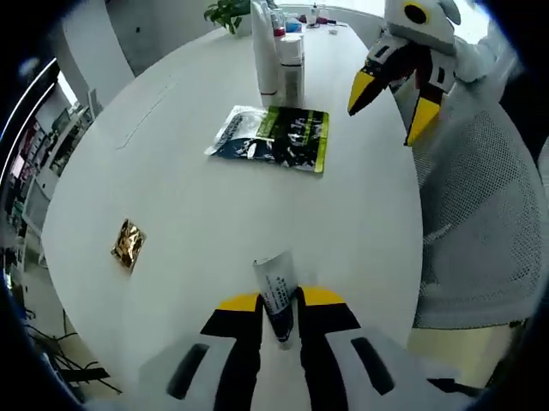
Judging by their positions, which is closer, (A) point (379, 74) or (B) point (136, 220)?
(A) point (379, 74)

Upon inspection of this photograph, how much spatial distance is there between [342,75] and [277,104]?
0.713ft

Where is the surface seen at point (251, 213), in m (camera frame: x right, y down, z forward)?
(-0.029, 0.009, 0.198)

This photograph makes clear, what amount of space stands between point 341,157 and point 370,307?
0.183 m

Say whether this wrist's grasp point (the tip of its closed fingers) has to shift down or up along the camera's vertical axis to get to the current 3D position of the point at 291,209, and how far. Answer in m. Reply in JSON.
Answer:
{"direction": "up", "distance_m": 0.046}

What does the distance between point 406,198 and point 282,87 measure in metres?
0.233

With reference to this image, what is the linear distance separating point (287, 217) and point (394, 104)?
330mm

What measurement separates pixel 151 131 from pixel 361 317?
1.521 feet

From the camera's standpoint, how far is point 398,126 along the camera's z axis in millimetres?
245

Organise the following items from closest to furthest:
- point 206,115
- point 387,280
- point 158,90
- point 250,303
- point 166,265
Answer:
point 250,303
point 387,280
point 166,265
point 206,115
point 158,90

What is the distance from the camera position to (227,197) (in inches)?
8.20

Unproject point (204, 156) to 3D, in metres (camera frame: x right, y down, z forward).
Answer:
(-0.105, -0.070, 0.240)

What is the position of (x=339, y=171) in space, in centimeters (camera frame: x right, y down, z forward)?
(7.5, -4.1, 21.2)

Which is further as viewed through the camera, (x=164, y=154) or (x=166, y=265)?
(x=164, y=154)

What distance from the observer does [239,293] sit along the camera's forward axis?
0.163 m

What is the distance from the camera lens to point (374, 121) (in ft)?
0.821

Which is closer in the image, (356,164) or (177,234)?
(177,234)

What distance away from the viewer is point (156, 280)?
170 millimetres

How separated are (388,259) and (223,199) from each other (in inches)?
7.86

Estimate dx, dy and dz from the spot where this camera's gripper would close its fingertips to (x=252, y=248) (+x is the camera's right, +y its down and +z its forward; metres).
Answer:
(-0.023, -0.006, 0.057)

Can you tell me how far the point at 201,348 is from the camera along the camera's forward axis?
0.156ft

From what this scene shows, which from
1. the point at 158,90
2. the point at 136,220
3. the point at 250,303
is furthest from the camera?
the point at 158,90

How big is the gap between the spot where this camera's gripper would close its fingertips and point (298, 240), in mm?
64

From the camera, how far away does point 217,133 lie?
10.12 inches

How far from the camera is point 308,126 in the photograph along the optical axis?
243mm

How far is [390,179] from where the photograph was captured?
0.204 meters

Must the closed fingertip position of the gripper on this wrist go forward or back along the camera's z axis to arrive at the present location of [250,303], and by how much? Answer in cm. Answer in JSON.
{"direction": "back", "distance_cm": 3.3}
